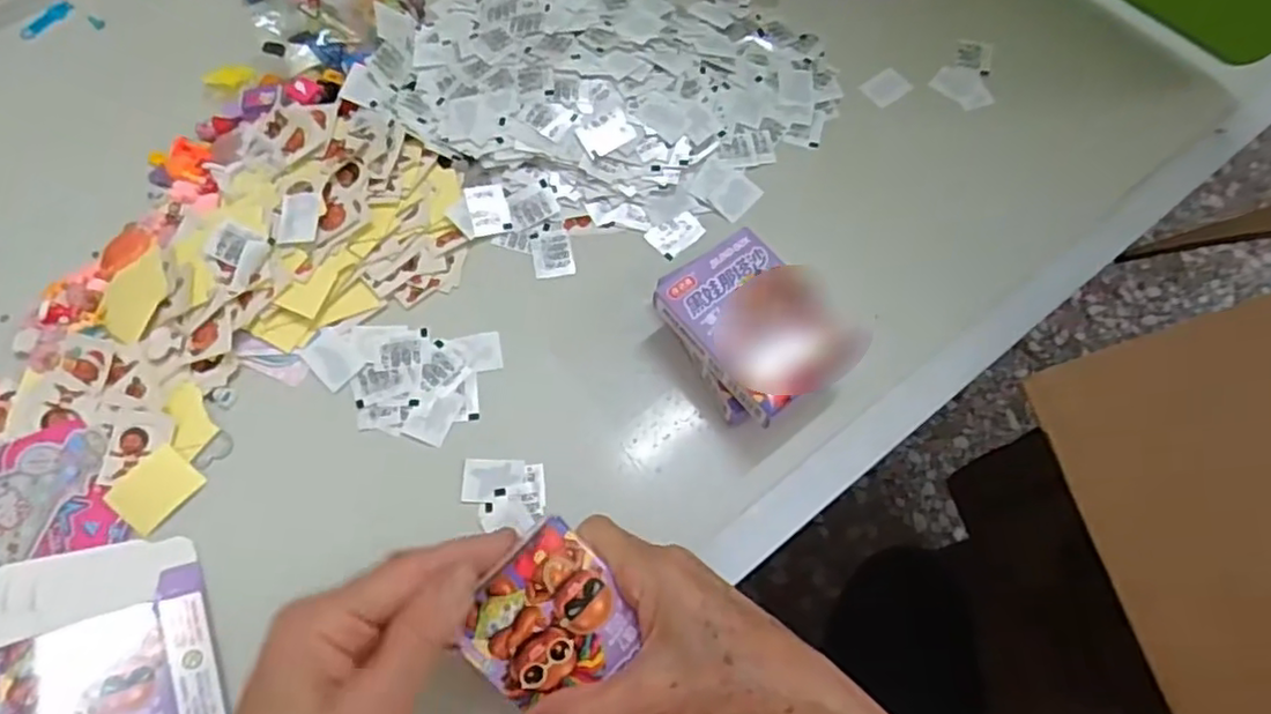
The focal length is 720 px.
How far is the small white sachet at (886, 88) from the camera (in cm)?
48.8
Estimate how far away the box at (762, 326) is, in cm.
39.5
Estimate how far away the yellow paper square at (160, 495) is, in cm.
37.6
